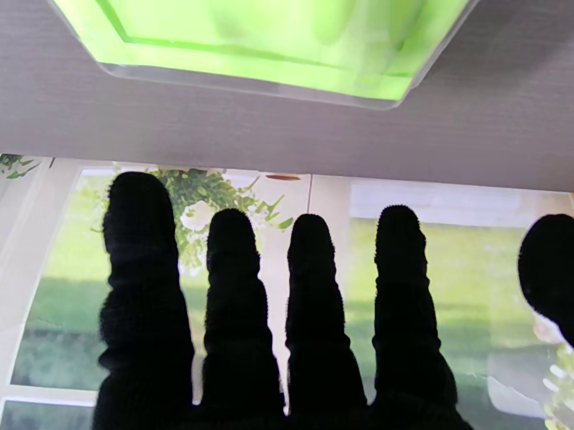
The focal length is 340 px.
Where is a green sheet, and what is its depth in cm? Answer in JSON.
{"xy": [346, 46], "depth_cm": 11.3}
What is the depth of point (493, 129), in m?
0.199
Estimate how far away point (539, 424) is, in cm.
24.5
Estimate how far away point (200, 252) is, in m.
0.323
